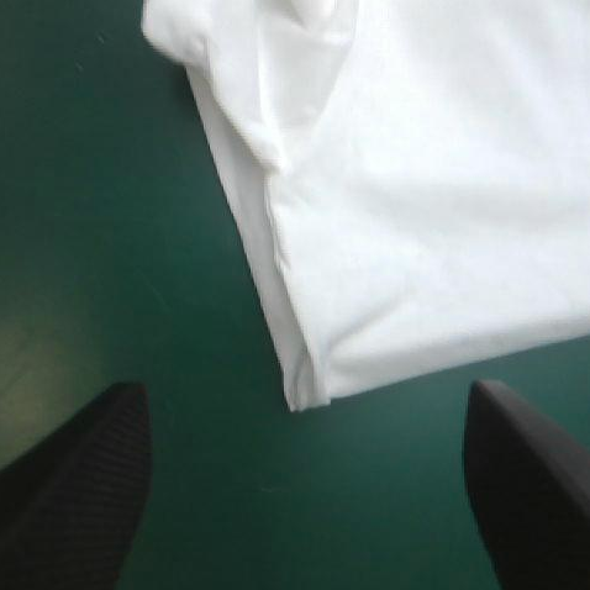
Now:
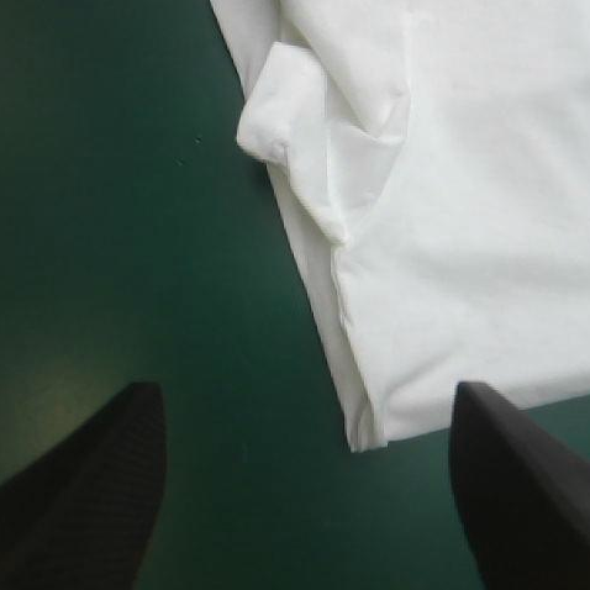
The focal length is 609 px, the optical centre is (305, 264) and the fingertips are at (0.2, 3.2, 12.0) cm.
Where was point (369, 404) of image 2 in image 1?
[309, 359]
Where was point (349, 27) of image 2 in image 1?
out of view
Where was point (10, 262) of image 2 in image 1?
out of view
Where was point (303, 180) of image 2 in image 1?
[228, 88]
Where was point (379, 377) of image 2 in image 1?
[320, 327]
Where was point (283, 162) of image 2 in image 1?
[203, 63]
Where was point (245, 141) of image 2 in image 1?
[152, 31]
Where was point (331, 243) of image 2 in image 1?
[264, 169]
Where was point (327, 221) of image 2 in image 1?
[260, 141]
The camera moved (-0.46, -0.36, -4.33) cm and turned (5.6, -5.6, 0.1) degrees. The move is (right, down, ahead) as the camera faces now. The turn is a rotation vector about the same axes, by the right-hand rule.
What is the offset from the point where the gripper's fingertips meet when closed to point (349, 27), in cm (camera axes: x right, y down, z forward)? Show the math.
Same point in image 1: out of view, so can't triangulate
Depth ≈ 27.3 cm
Right of the camera = (x − centre x) × depth ÷ focal length = (349 − 305) × 27.3 ÷ 609 = 2.0 cm
Down from the camera = (y − centre y) × depth ÷ focal length = (27 − 264) × 27.3 ÷ 609 = -10.6 cm
Offset = (right, down, depth) − fingertips = (2.0, -10.6, 27.3) − (0.2, 3.2, 12.0) = (1.8, -13.8, 15.3) cm
Would closing now pinch that exact spot? no
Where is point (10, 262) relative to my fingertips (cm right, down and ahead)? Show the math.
Same point in image 1: out of view, so can't triangulate
Depth ≈ 29.2 cm
Right of the camera = (x − centre x) × depth ÷ focal length = (10 − 305) × 29.2 ÷ 609 = -14.1 cm
Down from the camera = (y − centre y) × depth ÷ focal length = (262 − 264) × 29.2 ÷ 609 = -0.1 cm
Offset = (right, down, depth) − fingertips = (-14.1, -0.1, 29.2) − (0.2, 3.2, 12.0) = (-14.3, -3.3, 17.2) cm
Would closing now pinch that exact spot? no
